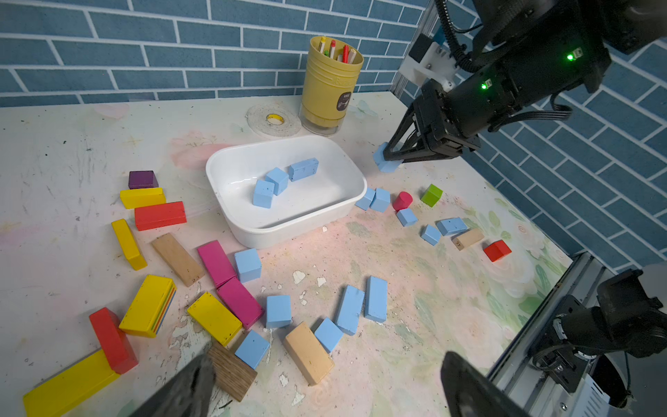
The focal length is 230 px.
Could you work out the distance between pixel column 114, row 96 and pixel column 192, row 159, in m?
0.21
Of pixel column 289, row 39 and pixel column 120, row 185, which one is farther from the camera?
pixel column 289, row 39
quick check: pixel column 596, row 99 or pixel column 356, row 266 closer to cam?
pixel column 356, row 266
